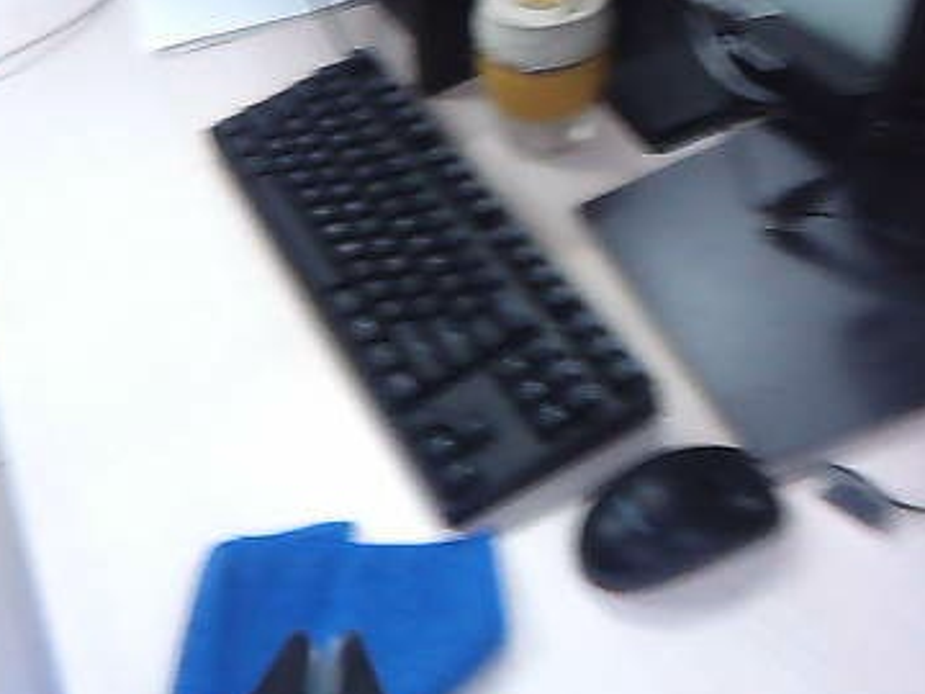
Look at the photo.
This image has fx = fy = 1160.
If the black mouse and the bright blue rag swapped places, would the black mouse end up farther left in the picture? yes
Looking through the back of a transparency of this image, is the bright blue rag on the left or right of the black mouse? right
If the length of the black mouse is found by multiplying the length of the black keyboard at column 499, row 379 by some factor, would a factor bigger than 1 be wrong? yes
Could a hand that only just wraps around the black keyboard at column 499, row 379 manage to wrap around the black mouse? yes
